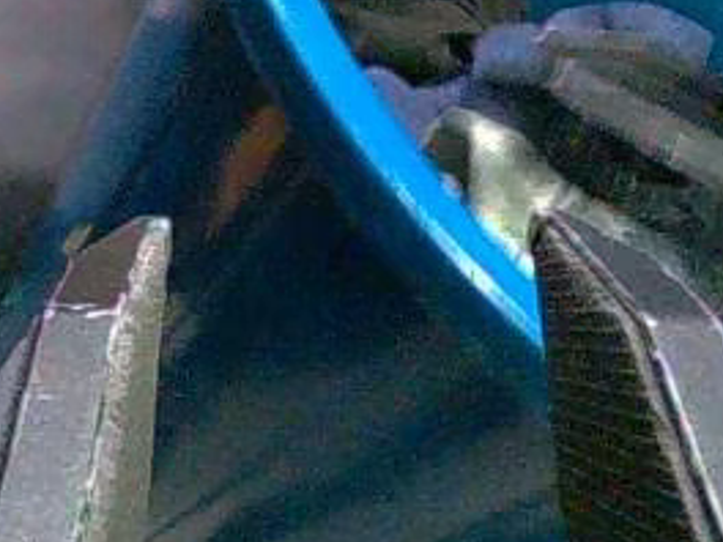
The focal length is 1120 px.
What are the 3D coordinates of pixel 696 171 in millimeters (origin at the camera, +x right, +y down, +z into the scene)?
(74, -23, 255)

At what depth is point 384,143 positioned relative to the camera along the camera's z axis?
21.7cm

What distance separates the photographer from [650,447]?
0.08 m

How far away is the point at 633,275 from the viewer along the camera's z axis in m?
0.10

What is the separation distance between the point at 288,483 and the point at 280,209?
8.8 centimetres

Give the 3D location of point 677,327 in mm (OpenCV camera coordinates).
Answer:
(24, 4, 90)

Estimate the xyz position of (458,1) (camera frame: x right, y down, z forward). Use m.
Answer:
(0.038, -0.105, 0.425)

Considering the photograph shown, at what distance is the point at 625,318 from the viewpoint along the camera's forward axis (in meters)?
0.09

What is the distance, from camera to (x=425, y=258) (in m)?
0.22

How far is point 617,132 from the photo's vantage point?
0.26 meters

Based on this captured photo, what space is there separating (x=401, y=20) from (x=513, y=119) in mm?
122

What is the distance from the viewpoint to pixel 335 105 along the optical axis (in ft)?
0.71

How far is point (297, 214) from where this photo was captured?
24.8 centimetres

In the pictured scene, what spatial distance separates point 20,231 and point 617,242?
46.2cm

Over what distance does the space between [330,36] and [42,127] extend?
1.242ft

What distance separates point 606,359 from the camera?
0.303 feet

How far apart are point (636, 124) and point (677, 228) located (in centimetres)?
2.5

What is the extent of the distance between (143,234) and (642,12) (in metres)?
0.43
